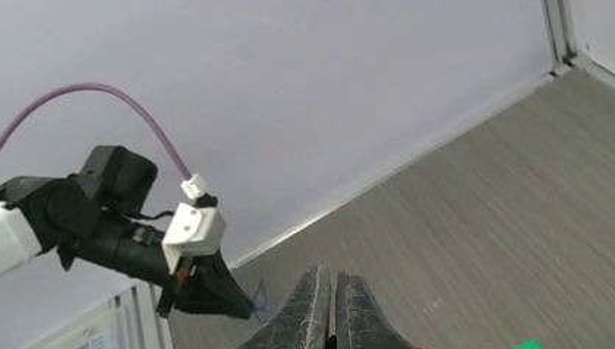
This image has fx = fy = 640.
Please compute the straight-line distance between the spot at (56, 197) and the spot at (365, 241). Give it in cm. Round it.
41

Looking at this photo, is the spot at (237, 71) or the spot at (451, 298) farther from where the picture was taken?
spot at (237, 71)

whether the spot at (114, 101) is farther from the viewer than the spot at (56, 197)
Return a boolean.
True

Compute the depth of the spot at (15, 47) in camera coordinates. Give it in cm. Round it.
77

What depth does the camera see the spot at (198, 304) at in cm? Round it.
70

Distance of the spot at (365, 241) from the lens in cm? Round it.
86

